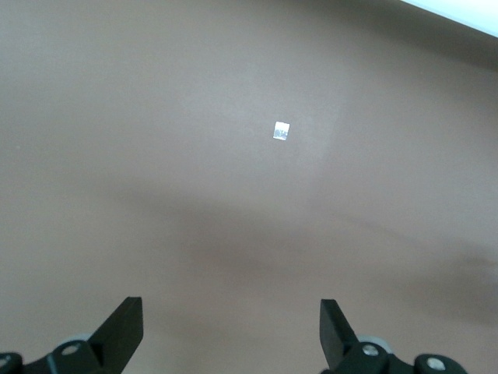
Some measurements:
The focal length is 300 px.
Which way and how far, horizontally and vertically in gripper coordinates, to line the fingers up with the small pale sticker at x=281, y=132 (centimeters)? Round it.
right 6 cm, up 13 cm
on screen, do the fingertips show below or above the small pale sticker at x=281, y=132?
below
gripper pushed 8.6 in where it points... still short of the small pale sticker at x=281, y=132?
yes
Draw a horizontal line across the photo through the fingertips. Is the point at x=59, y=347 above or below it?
below
